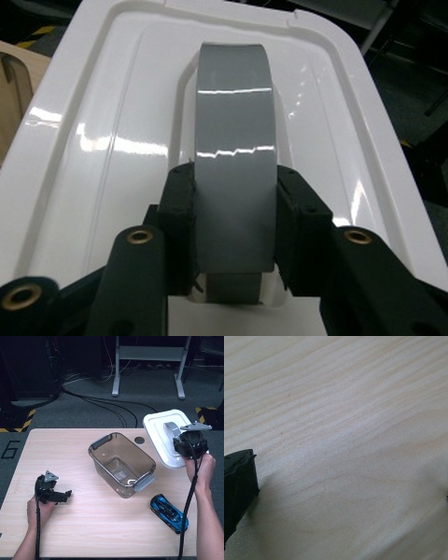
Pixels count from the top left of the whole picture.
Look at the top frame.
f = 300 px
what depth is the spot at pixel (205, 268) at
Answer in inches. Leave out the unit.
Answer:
3.7
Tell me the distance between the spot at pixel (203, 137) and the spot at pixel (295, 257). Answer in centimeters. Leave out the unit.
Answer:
4.5
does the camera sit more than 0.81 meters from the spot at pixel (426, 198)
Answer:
yes
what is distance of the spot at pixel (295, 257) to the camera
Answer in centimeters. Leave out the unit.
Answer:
7.9
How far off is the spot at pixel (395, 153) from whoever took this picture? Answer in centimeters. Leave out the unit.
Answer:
19.7
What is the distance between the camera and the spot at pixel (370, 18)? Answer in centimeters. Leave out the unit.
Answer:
167.9
